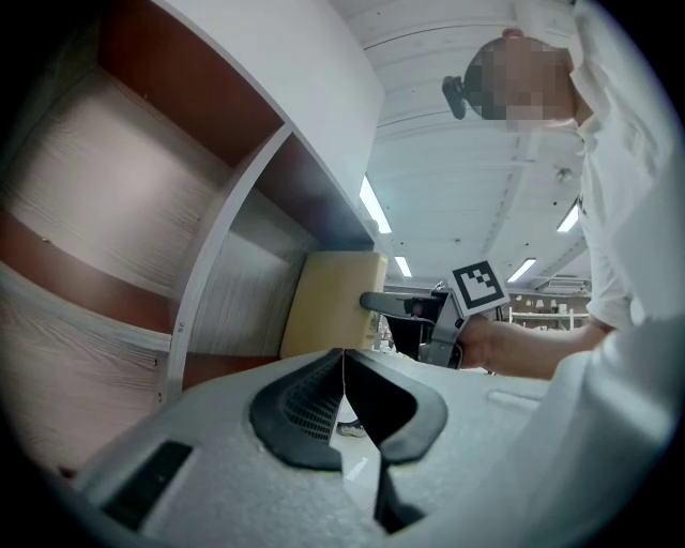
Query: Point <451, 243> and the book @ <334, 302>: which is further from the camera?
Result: Point <451, 243>
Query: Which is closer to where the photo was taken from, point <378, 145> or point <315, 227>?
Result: Point <315, 227>
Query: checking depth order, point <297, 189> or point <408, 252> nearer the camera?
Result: Point <297, 189>
